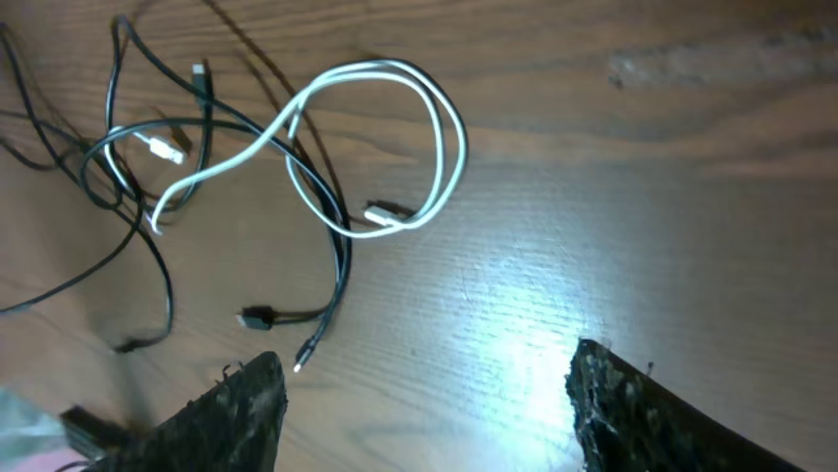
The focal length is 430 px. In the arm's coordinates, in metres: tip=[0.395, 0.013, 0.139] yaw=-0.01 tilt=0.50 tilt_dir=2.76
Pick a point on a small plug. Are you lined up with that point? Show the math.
Small plug: pixel (257, 316)
Going straight down, the gripper lands at: (545, 235)
Offset right in the picture ~ -0.228 m
Offset up in the picture ~ -0.100 m
Picture right, in the arm's axes = (cos(yaw), sin(yaw)) = (cos(-0.01), sin(-0.01)) = (1.000, -0.010)
Picture up, in the arm's axes = (-sin(yaw), cos(yaw)) = (0.010, 1.000)
Move = offset right * picture right + offset up * picture up = -0.228 * (1.000, -0.010) + (-0.100) * (0.010, 1.000) = (-0.229, -0.098) m
Goal = tip + move = (0.395, 0.013) + (-0.229, -0.098) = (0.166, -0.085) m
Length of the move = sqrt((-0.229)**2 + (-0.098)**2) = 0.249 m
Lined up (within 0.02 m)? 0.249 >= 0.02, so no
